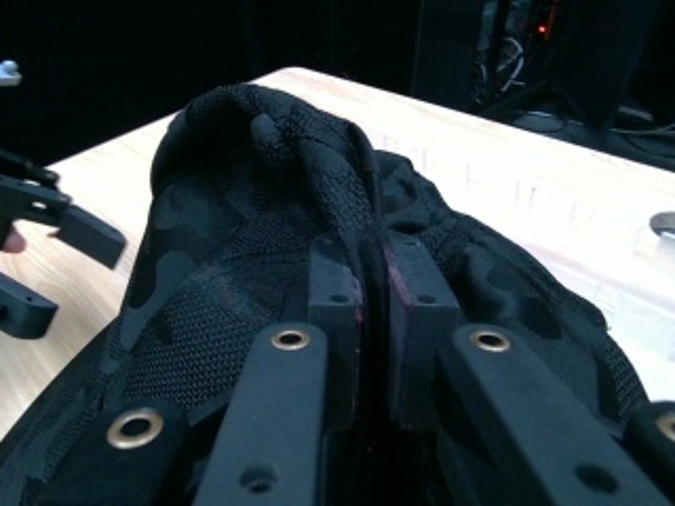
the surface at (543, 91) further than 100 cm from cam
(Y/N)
Y

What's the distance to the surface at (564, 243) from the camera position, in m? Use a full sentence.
The surface at (564, 243) is at a depth of 0.311 m.

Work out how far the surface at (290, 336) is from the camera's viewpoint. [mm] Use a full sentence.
The surface at (290, 336) lies at roughly 71 mm from the camera.

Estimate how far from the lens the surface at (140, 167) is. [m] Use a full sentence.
In camera coordinates, the surface at (140, 167) has a depth of 0.494 m.

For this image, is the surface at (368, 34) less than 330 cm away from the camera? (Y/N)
Y

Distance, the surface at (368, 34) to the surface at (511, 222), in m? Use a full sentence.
The direct distance between the surface at (368, 34) and the surface at (511, 222) works out to 1.356 m.

